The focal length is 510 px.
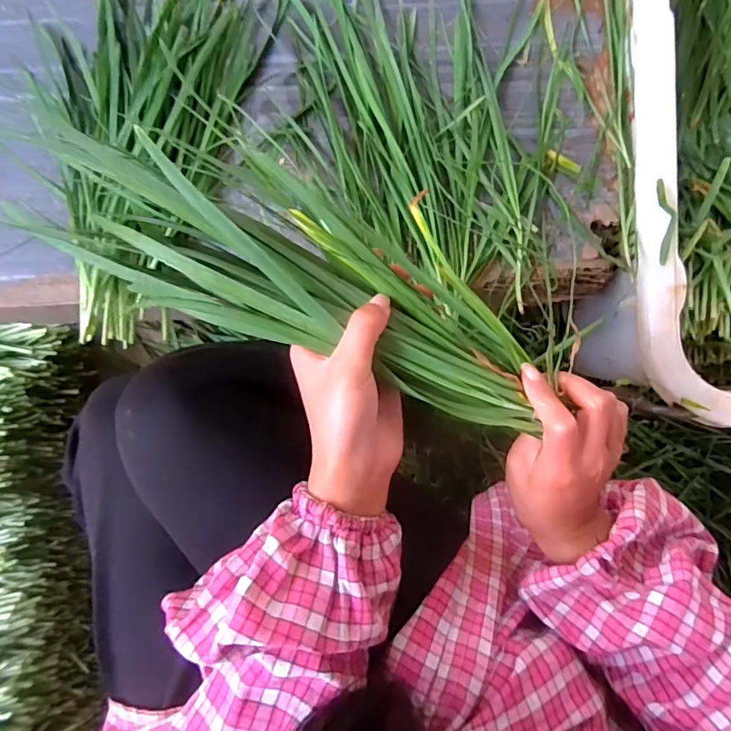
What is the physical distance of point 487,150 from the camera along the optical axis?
46.8 cm

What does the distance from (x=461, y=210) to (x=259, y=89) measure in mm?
228

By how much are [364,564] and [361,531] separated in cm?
1.7

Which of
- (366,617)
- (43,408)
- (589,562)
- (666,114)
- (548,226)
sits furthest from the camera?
(43,408)

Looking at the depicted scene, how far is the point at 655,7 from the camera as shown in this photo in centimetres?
38.2

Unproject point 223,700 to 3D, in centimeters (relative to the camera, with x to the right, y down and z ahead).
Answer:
(-6.7, 16.1, 26.2)

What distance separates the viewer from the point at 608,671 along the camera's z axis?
29.7cm

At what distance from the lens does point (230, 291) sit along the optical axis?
262 millimetres

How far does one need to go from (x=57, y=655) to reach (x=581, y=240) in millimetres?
736

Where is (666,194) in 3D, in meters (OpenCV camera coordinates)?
(0.231, -0.131, 0.364)

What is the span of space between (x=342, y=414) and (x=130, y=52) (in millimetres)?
458

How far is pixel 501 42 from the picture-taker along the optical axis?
0.474m

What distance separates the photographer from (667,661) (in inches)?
10.64

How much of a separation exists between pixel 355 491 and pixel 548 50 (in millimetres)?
458

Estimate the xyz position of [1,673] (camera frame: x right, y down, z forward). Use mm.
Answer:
(-388, 328, 599)

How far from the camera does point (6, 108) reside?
51.0cm

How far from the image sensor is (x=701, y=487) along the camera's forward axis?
65.1 centimetres

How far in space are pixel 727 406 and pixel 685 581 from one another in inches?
6.05

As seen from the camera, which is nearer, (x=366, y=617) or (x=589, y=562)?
(x=366, y=617)

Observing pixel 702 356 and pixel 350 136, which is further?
pixel 702 356

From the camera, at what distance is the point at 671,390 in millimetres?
366

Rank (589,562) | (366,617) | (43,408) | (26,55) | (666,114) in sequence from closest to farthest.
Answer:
(366,617) → (589,562) → (666,114) → (26,55) → (43,408)
